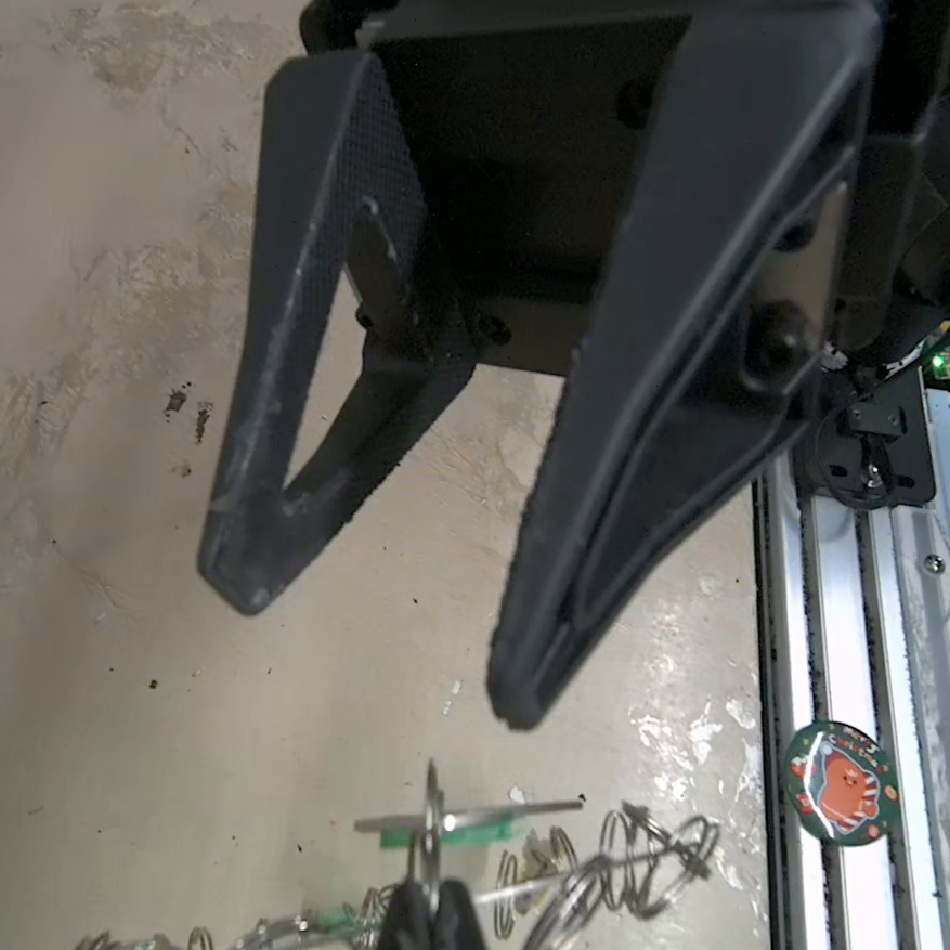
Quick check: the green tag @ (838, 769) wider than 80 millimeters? Nope.
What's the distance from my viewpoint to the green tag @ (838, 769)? Looks like 329 millimeters.
